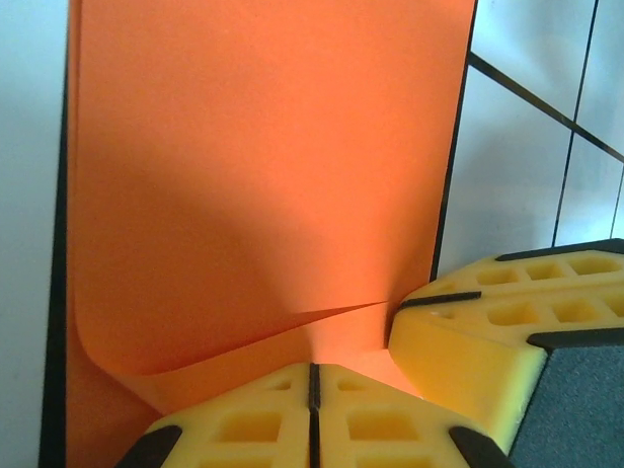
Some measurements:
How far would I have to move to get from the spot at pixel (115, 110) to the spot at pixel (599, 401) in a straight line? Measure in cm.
10.3 cm
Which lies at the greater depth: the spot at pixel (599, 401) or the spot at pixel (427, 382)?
the spot at pixel (427, 382)
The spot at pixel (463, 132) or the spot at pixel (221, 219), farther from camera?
the spot at pixel (463, 132)
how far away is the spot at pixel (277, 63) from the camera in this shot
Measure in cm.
7.8 cm
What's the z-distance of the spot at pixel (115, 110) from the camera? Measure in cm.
6.1 cm
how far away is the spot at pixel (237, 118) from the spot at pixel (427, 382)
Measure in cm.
7.9 cm
